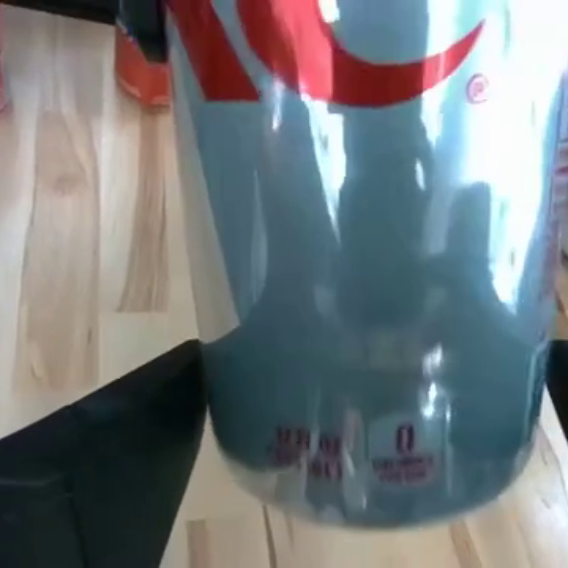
how far left-right is the orange can at (142, 76) relative to the hand
a. 161 mm left b. 161 mm right
a
What's the forward offset of the orange can at (142, 76) from the fingertips along the tool axis?
a. 537 mm b. 917 mm c. 1567 mm d. 314 mm
d
how far up or down should you move the gripper, in its own frame, to line up on the orange can at (142, 76)?
a. 63 mm down b. 63 mm up
b
